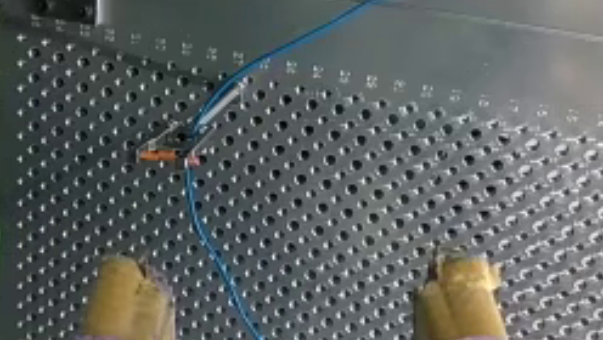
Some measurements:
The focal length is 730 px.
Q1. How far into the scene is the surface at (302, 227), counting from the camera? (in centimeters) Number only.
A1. 57.6

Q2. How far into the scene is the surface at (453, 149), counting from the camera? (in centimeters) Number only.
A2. 53.5

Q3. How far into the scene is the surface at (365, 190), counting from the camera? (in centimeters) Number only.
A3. 55.7

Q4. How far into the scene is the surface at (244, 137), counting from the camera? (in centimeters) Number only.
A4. 55.9

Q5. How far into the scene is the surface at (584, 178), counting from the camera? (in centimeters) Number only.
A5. 52.8

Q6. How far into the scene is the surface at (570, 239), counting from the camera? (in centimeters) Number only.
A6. 54.3

